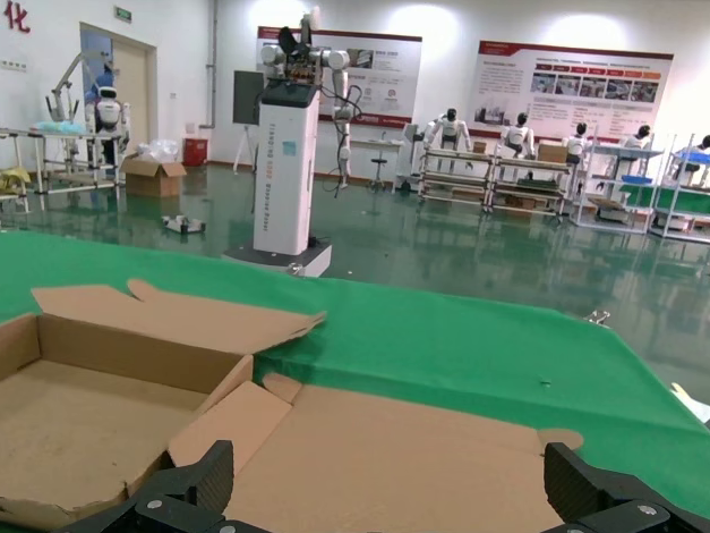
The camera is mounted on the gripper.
> Please report the distance between the lens and the spot at (576, 349).
about 0.63m
> What's the depth of the spot at (453, 246) in this frame?
about 4.27m
> For this image, determine the depth of the spot at (665, 62).
about 5.68m
